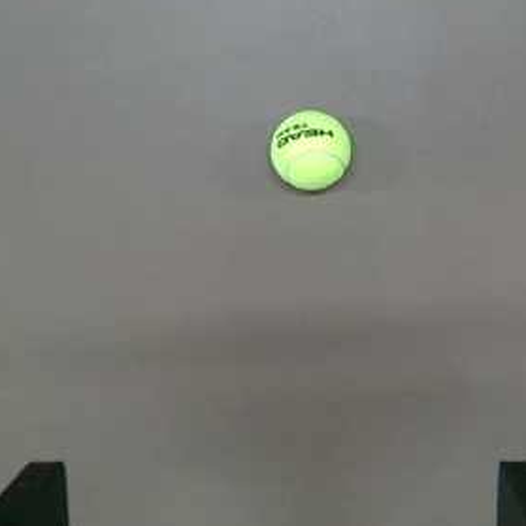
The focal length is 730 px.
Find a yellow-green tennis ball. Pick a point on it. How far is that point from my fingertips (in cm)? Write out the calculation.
Where the fingertips would meet: at (286, 474), depth ~ 16.4 cm
Yellow-green tennis ball: at (312, 144), depth ~ 58.6 cm
Ahead = object depth - fingertip depth = 58.6 - 16.4 = 42.2 cm
Right of the fingertips ~ -0.6 cm
Down from the fingertips ~ -10.6 cm
Straight-line distance = sqrt(ahead**2 + right**2 + down**2) = sqrt(42.2**2 + (-0.6)**2 + (-10.6)**2) = 43.5 cm
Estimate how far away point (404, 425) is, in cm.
66.5
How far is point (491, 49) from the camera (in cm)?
61.4
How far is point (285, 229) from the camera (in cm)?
63.4
